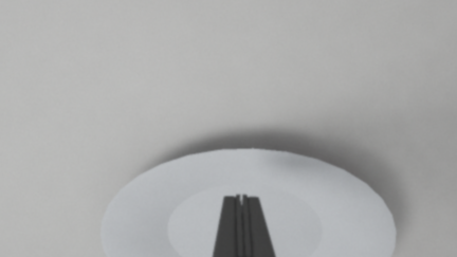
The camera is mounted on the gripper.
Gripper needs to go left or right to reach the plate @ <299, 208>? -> right
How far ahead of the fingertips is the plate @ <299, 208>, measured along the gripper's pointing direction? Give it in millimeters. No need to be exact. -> 41
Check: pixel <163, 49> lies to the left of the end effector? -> Yes.
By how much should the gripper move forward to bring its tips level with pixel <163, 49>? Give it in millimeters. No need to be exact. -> 44
